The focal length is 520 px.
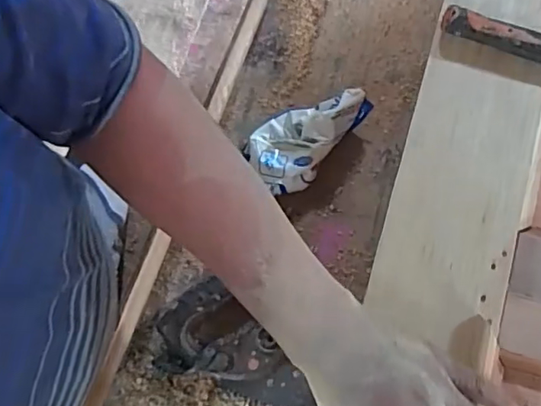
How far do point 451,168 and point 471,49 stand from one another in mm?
118

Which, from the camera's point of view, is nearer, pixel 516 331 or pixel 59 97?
pixel 59 97

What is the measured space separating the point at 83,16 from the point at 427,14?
41.7 cm

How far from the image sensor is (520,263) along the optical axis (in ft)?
1.291

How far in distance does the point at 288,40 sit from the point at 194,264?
28.6 centimetres

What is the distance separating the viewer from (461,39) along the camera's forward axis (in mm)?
453

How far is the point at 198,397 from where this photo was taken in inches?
21.72

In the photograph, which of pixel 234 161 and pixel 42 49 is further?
pixel 234 161

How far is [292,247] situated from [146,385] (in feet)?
0.912

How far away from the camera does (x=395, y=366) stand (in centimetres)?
35.4

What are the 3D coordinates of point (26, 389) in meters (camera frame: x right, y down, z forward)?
(-0.146, 0.115, 0.366)

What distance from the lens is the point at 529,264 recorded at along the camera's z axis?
39.1 cm

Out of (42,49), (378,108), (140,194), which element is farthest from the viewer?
(378,108)

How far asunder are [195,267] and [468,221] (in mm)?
305

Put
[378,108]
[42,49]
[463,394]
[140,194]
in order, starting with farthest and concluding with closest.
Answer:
[378,108]
[140,194]
[463,394]
[42,49]

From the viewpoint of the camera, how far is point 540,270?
1.272 ft

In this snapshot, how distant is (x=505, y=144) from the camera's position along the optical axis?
422 millimetres

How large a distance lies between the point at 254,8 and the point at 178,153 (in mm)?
329

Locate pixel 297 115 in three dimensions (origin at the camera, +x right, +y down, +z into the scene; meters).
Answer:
(0.031, -0.094, 0.564)

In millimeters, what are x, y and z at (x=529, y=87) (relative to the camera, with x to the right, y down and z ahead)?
(230, -103, 429)

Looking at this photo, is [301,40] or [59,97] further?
[301,40]

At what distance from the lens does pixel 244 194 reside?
0.376 m

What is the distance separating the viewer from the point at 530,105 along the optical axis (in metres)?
0.426
